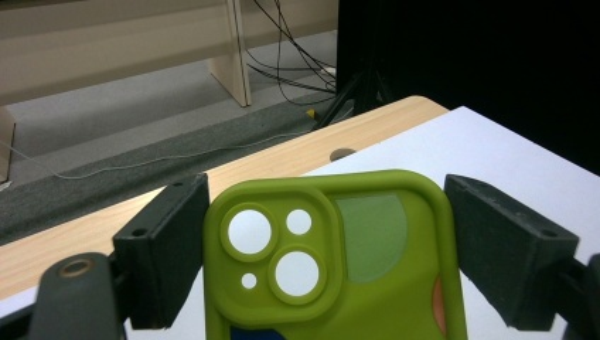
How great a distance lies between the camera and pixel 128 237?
63 millimetres

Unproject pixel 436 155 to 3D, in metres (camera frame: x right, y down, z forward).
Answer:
(0.201, -0.022, 0.448)

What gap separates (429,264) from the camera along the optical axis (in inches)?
3.36

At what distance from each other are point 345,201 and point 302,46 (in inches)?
96.51

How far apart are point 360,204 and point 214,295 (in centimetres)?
4.7

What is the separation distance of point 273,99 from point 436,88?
0.94 m

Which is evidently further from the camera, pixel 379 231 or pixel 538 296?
pixel 379 231

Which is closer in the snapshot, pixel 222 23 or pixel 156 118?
pixel 222 23

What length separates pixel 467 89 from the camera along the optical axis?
1.07 m

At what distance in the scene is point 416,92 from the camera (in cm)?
129.6

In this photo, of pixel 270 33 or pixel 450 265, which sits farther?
pixel 270 33

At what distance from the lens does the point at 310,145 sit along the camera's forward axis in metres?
0.50

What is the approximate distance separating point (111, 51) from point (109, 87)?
0.79 metres

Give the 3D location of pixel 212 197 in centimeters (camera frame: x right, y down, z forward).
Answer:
(-11.8, 3.7, 42.0)

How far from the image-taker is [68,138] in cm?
160.1

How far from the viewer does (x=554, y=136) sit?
0.88 metres

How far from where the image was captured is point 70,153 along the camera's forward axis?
1504 millimetres

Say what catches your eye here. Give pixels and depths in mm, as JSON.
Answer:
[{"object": "phone case", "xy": [340, 282], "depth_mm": 83}]
